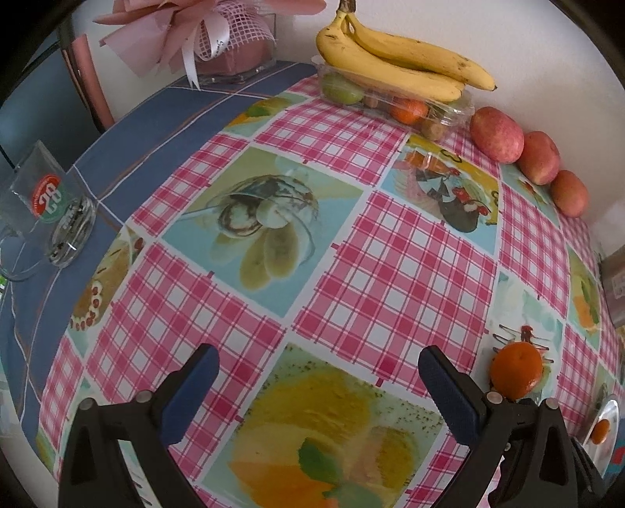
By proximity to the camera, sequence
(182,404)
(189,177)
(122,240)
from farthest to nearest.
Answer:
(189,177) > (122,240) > (182,404)

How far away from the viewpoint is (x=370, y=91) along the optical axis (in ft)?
0.649

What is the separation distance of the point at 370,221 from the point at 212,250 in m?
0.112

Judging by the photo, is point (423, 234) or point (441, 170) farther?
point (441, 170)

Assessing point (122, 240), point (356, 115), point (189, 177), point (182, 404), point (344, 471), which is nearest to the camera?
point (182, 404)

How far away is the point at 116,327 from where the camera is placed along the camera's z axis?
12.5 cm

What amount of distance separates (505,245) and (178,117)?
15.66 inches

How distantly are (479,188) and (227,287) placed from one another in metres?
0.243

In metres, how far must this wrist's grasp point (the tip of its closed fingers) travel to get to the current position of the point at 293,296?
0.029

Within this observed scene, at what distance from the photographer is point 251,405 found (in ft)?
0.385

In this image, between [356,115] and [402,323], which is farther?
[356,115]

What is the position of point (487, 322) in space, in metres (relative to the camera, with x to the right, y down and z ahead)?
(0.126, 0.035, 0.142)

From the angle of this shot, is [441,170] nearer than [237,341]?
No

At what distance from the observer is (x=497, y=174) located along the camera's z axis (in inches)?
8.12

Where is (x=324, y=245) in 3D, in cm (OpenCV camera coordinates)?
(0.5, -2.0, 15.7)

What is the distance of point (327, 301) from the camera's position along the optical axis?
0.143 m

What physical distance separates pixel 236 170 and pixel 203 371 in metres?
0.160

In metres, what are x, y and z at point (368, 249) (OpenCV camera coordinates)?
(0.034, -0.017, 0.158)

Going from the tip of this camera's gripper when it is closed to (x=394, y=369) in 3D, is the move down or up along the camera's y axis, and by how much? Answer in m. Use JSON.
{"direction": "down", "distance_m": 0.021}

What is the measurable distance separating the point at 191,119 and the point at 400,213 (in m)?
0.263

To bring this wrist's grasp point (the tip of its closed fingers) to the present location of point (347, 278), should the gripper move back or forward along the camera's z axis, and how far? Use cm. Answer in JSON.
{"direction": "forward", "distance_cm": 1.9}

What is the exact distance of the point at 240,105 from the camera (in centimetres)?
22.6

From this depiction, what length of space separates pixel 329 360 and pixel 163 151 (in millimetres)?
259

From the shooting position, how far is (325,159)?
7.36 inches

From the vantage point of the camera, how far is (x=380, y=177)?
181mm

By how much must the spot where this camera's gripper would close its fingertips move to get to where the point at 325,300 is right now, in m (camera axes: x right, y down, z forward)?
(0.005, -0.020, 0.013)

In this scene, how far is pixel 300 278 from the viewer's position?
0.484ft
